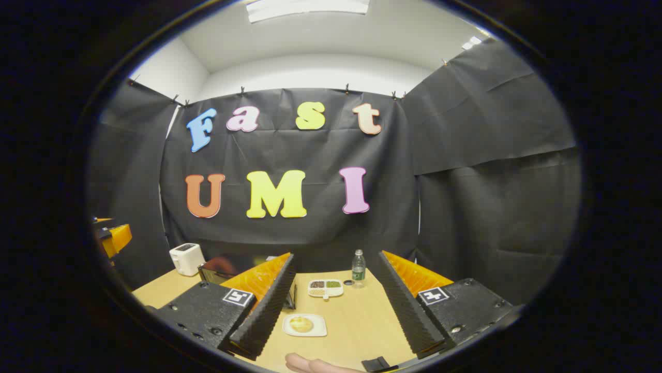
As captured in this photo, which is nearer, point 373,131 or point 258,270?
point 258,270

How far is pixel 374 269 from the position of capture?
0.944m

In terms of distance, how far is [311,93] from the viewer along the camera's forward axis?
1018 mm

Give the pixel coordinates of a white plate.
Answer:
(304, 325)

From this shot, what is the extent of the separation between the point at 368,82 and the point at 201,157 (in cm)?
149.9

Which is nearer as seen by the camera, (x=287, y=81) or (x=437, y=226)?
(x=437, y=226)

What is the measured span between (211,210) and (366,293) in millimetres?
1001

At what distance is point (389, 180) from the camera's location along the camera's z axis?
40.25 inches

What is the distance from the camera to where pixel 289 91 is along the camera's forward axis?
994 mm

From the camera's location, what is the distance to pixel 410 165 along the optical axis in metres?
1.034

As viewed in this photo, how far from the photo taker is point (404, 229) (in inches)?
38.48

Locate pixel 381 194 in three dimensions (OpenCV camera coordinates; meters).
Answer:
(0.312, 0.031, 1.013)

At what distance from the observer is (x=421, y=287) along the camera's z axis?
3.04 inches

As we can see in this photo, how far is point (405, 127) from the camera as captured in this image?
1067 mm

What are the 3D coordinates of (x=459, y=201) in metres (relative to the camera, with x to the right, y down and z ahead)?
(0.654, 0.068, 0.670)

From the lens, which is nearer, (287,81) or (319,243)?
(319,243)

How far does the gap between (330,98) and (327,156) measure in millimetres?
527

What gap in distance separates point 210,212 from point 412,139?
4.764 ft
